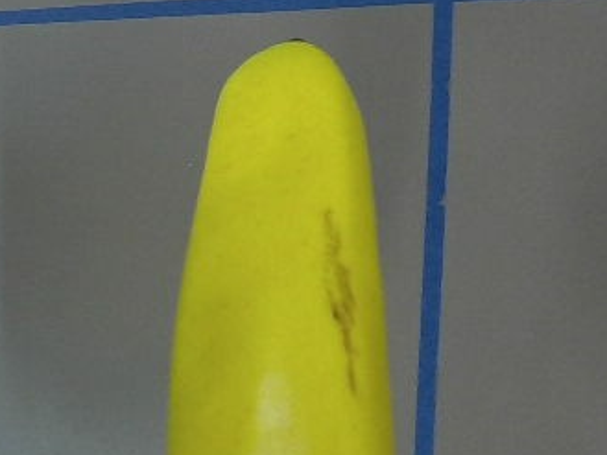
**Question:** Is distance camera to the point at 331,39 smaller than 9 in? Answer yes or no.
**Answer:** no

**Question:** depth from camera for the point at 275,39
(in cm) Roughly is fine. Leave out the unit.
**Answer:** 47

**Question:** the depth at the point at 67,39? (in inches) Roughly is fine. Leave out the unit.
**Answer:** 22

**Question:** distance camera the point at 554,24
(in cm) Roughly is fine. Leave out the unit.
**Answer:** 40

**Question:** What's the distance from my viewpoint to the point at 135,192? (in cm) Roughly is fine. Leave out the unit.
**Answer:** 53

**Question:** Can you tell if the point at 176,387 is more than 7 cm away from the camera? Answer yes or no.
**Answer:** yes

